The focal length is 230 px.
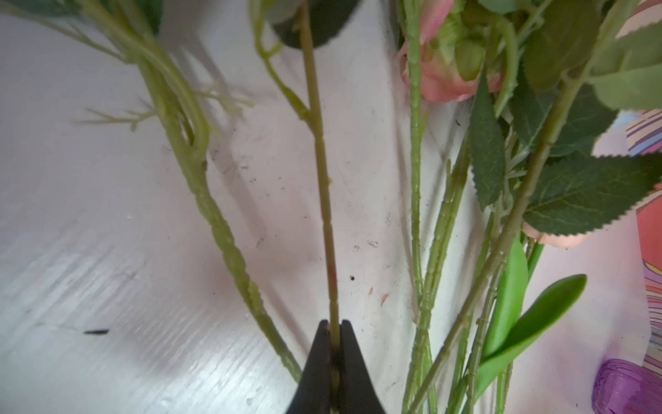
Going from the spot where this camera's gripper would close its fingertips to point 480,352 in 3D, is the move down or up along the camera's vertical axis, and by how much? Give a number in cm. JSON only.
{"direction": "down", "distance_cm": 4.6}

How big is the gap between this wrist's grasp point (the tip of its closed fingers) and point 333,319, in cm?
1.0

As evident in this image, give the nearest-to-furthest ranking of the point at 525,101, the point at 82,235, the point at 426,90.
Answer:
the point at 82,235, the point at 525,101, the point at 426,90

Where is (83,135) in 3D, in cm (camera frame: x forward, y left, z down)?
(7.5, 8.1, -2.0)

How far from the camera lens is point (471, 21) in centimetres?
10.5

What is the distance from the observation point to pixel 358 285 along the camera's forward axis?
13.2 cm

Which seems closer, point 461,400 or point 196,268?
point 196,268

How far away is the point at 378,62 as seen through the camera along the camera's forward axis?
0.125 metres

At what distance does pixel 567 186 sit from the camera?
0.329 feet

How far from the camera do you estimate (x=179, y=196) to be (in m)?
0.089

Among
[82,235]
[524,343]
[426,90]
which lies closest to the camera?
[82,235]

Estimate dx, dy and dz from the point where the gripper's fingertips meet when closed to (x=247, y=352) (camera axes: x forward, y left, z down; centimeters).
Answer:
(1.2, 3.9, 1.3)

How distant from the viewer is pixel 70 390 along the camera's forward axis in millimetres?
79

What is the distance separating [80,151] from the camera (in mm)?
75

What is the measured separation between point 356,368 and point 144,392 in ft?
0.282

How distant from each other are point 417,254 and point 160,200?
0.455ft

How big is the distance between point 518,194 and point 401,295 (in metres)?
0.085

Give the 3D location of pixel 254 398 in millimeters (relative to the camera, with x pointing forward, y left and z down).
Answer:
(110, 37, 87)

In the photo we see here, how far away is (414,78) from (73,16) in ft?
0.421

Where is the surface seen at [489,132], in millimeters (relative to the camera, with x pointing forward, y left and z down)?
(91, -62, -26)

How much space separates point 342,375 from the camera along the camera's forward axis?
0.067 m

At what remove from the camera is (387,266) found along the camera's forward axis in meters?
0.141

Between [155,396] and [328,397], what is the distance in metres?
0.078

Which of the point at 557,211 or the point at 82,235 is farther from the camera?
the point at 557,211

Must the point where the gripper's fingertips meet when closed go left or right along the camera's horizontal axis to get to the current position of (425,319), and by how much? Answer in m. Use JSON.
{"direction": "right", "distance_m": 0.061}

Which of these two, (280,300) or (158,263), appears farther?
(280,300)

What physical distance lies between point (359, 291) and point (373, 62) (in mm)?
118
